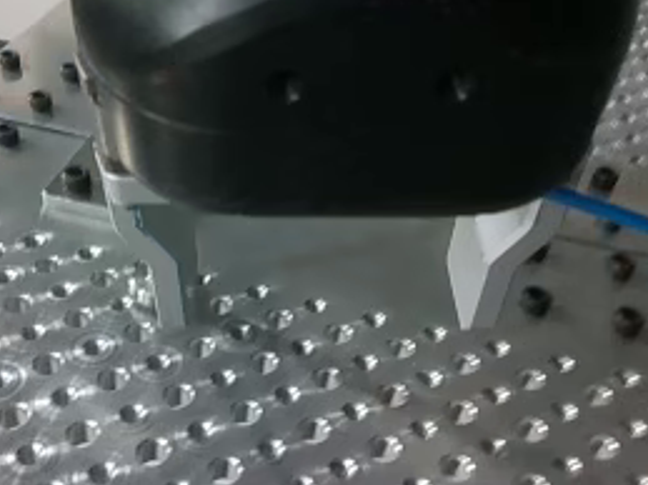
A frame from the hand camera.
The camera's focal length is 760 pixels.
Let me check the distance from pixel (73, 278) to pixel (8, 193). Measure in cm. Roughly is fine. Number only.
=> 6
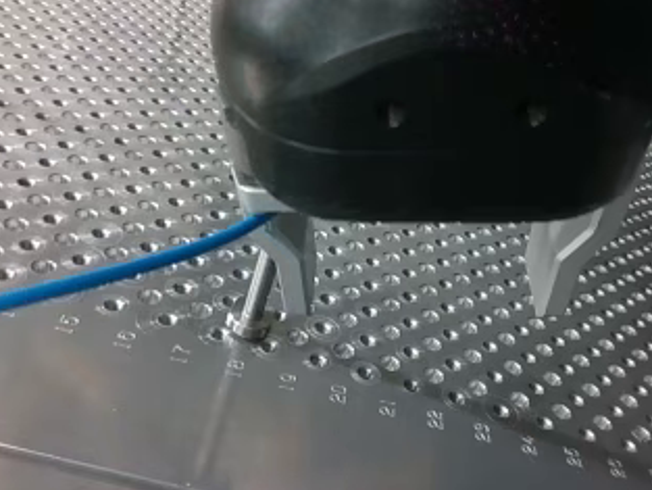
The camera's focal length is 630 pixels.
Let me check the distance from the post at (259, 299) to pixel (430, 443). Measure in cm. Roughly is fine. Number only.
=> 8
